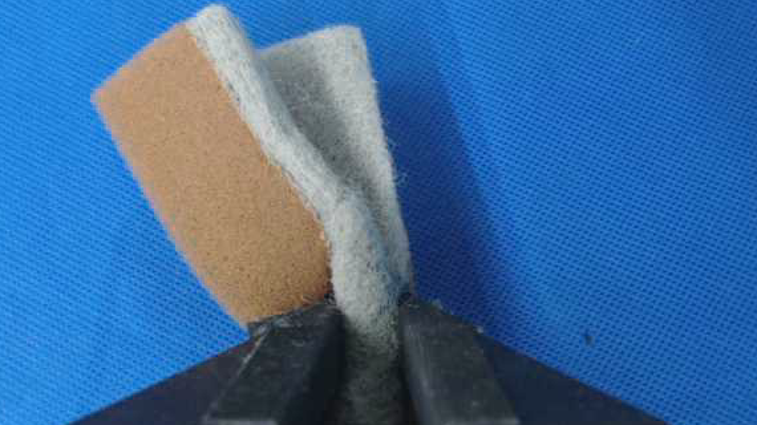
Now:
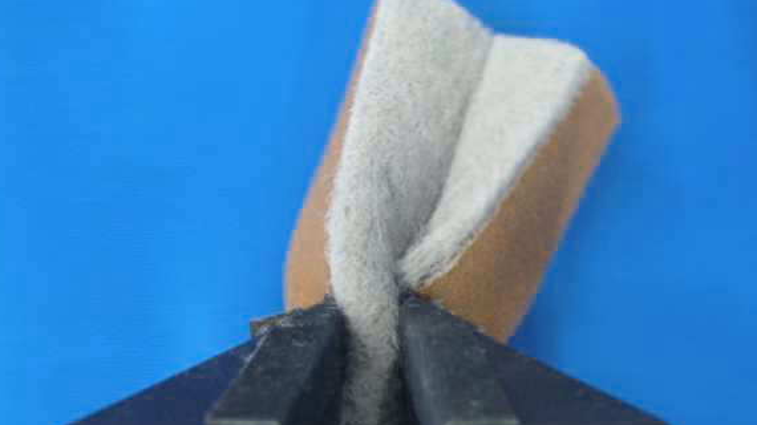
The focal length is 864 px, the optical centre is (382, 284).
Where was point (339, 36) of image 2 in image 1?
out of view
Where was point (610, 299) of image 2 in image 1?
[122, 316]
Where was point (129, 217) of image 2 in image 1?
out of view
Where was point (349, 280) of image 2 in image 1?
moved
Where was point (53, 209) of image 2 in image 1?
out of view
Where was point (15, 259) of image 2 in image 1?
out of view
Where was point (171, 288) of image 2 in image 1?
out of view
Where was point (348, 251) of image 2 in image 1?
moved
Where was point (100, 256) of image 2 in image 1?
out of view
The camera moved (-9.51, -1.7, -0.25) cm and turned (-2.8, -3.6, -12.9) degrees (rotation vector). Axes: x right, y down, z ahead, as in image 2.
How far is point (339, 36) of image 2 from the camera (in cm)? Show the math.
Match in image 1: out of view, so can't triangulate
Depth by eye ~ 19.8 cm
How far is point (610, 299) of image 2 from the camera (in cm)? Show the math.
Match in image 1: (122, 316)
Lens distortion: small
Corrected for the turn = (122, 316) rotated by (2.8, 3.6, 12.9) degrees = (184, 222)
Shift in x = 184 - 610 = -426 px
Pixels from centre = 184 - 382 = -198 px
Depth = (focal length * move right - pixels from centre * move ahead) / shift = (864 * (-9.51) - (-198) * (-0.25)) / (-426) = (-8216.64 - 49.5) / (-426) = -8266.14 / (-426) = 19.4 cm
